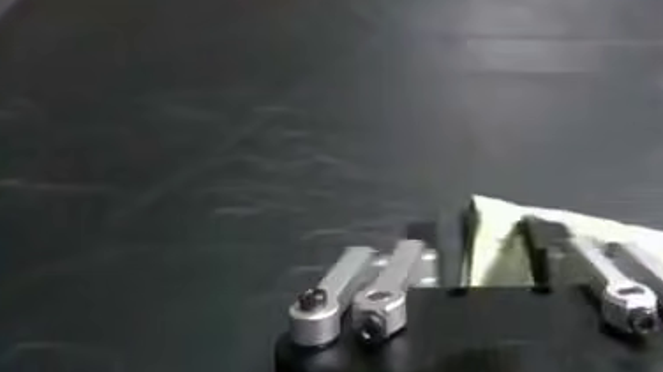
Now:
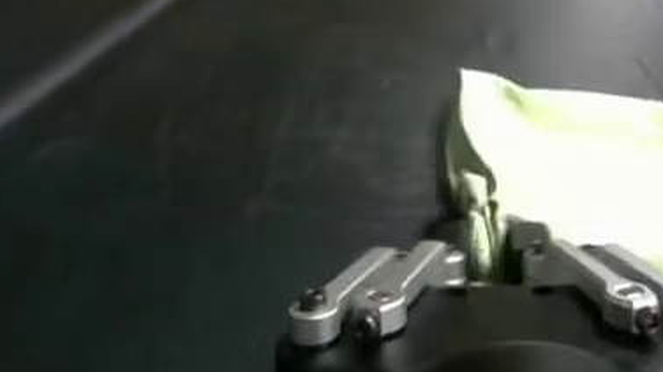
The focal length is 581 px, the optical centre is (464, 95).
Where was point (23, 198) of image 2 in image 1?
out of view
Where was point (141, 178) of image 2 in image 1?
out of view
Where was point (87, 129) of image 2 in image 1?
out of view
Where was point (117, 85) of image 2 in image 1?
out of view
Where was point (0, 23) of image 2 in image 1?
out of view
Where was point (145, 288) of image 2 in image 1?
out of view
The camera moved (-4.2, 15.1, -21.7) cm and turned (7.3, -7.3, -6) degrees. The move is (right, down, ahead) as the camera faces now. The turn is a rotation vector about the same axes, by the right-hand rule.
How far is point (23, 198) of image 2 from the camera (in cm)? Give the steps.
Same point in image 1: out of view, so can't triangulate
Depth by eye ≈ 20.9 cm
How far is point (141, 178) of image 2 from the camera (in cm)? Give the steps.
Same point in image 1: out of view, so can't triangulate
Depth by eye ≈ 22.5 cm
